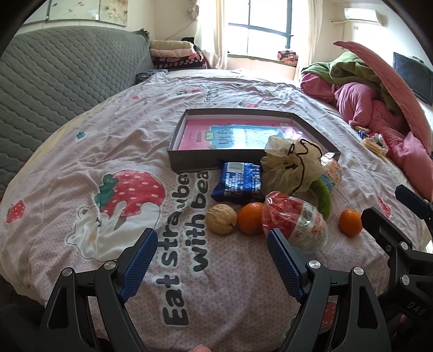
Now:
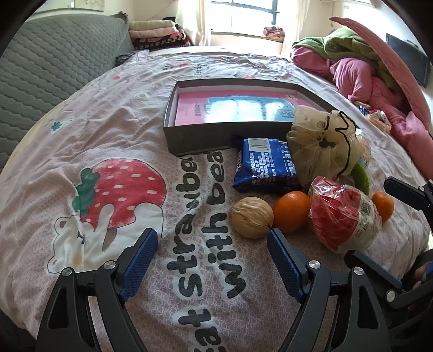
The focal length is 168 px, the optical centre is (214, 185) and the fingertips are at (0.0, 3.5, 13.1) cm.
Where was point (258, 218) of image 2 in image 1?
[222, 217]
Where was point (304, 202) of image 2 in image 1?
[259, 209]
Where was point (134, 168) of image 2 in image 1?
[144, 178]
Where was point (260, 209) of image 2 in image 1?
[224, 212]
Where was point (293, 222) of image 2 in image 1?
[249, 223]
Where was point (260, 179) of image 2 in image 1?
[230, 192]
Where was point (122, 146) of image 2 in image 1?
[137, 161]
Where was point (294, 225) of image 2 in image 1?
[251, 226]
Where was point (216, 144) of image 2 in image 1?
[208, 165]
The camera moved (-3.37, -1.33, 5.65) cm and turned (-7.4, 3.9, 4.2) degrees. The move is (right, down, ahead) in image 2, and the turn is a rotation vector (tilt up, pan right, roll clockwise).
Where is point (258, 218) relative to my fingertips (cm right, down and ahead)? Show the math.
Match in image 1: (222, 217)
Lens distortion: small
Corrected for the turn = (222, 217) rotated by (7.4, -3.9, -4.2) degrees = (212, 195)
Disparity in x = 212 − 258 = -46 px
Pixels from centre = 212 − 214 = -2 px
Depth = (focal length × move right − pixels from centre × move ahead) / disparity = (168 × (-3.37) − (-2) × 5.65) / (-46) = (-566.16 − (-11.3)) / (-46) = -554.86 / (-46) = 12.1 cm
Right of the camera = (x − centre x) × depth / focal length = (258 − 214) × 12.1 / 168 = 3.2 cm
Down from the camera = (y − centre y) × depth / focal length = (218 − 185) × 12.1 / 168 = 2.4 cm
Offset = (right, down, depth) − fingertips = (3.2, 2.4, 12.1) − (0.0, 3.5, 13.1) = (3.2, -1.1, -1.0) cm
Between the fingers? maybe
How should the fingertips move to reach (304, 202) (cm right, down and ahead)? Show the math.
Match in image 1: (259, 209)
Lens distortion: too large to triangulate
Depth by eye ≈ 11.9 cm
Right of the camera ≈ 7.2 cm
Down from the camera ≈ 1.3 cm
Offset = (right, down, depth) − fingertips = (7.2, 1.3, 11.9) − (0.0, 3.5, 13.1) = (7.2, -2.2, -1.2) cm
Between the fingers? no
